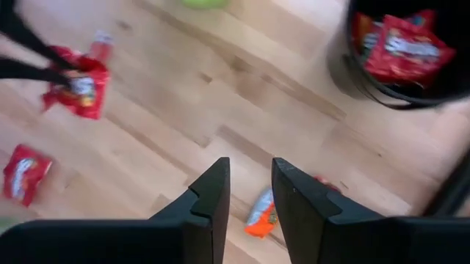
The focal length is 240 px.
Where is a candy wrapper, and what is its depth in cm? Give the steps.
Location: (410, 54)
Edges: (377, 43), (438, 70)
Apparent size = √((438 - 377)² + (70 - 43)²) = 67 px
Actual size ≈ 6.7 cm
Depth = focal length · actual size / apparent size = 240 · 6.7 / 67 = 24.0 cm
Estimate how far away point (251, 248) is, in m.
0.32
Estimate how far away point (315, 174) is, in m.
0.32
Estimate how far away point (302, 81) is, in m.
0.32
